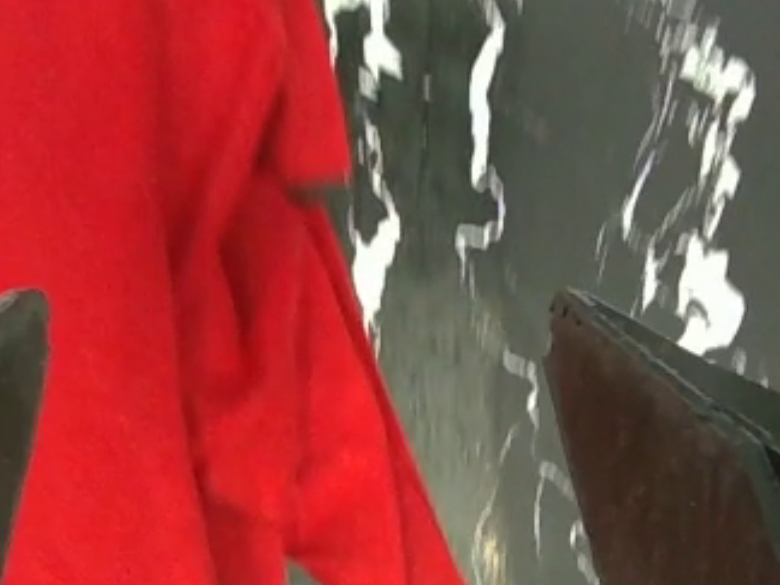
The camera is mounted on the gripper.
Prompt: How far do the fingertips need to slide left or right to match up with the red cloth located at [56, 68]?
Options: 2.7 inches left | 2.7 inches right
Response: 2.7 inches left

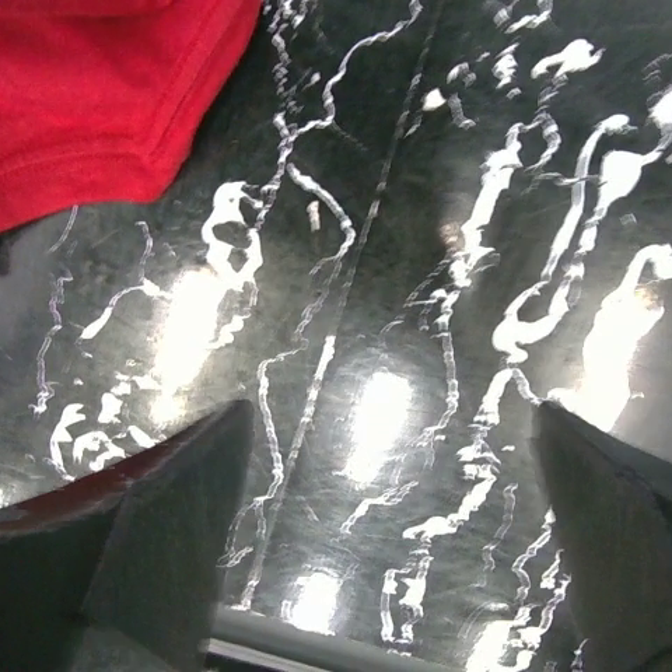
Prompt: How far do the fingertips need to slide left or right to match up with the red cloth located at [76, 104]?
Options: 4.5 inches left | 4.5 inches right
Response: 4.5 inches left

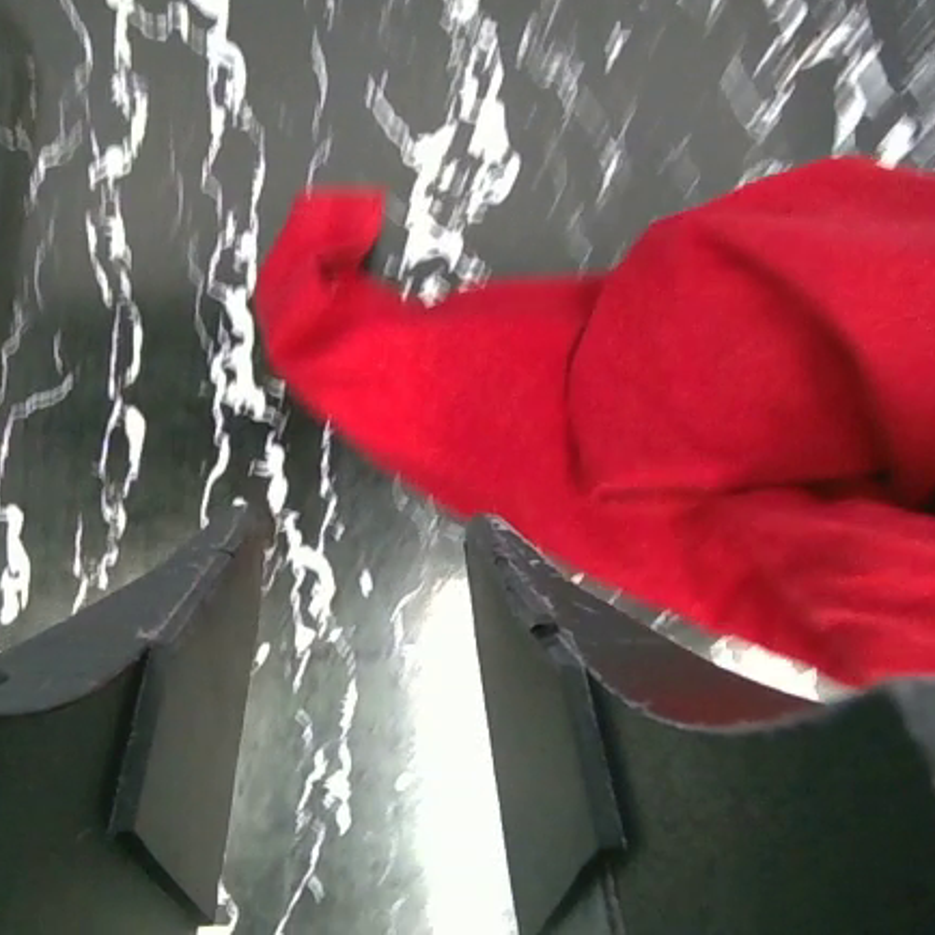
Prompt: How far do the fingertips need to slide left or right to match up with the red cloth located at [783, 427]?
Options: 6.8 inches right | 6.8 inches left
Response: 6.8 inches right

